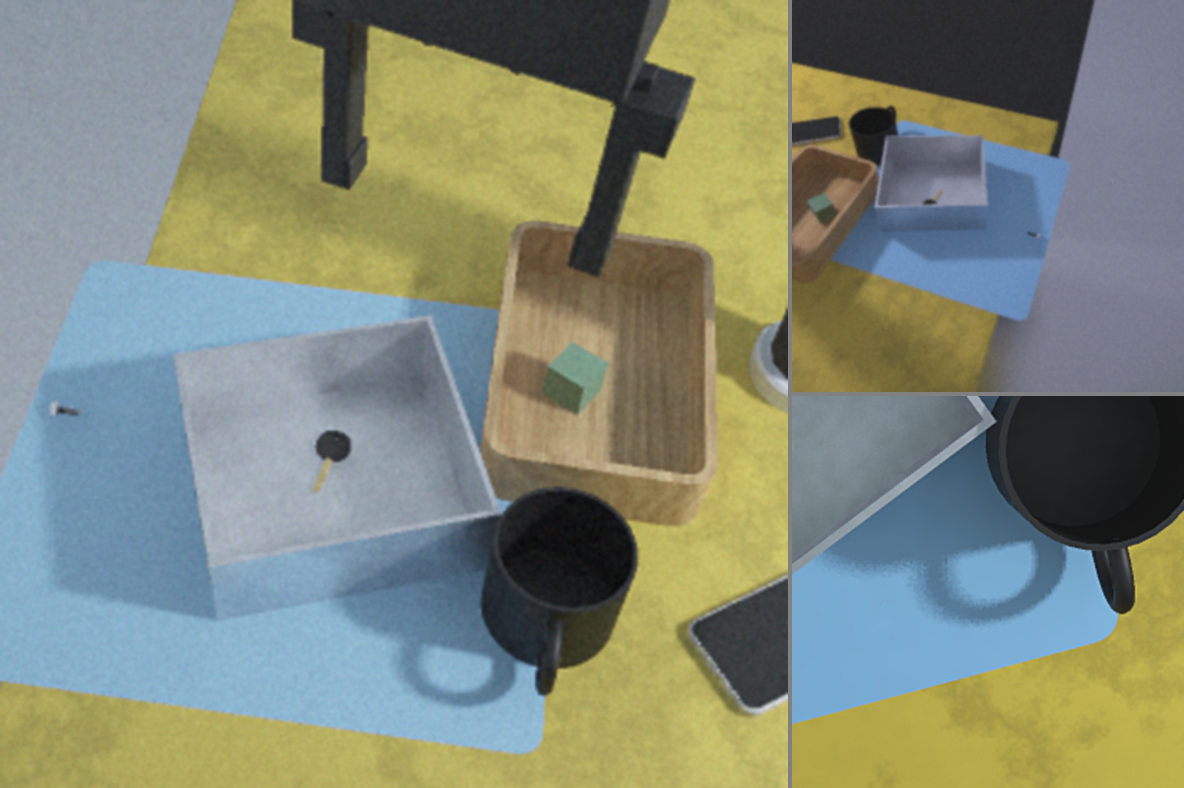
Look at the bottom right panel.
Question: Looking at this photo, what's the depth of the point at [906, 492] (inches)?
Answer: Roughly 20.2 in from the viewpoint.

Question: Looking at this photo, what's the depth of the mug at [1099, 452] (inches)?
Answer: Roughly 20.2 in from the viewpoint.

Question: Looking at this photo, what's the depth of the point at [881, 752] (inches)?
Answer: Roughly 21.1 in from the viewpoint.

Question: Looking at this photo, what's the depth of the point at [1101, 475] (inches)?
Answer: Roughly 20.3 in from the viewpoint.

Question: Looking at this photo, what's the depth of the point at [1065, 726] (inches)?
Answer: Roughly 21.3 in from the viewpoint.

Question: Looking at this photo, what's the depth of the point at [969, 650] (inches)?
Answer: Roughly 20.9 in from the viewpoint.

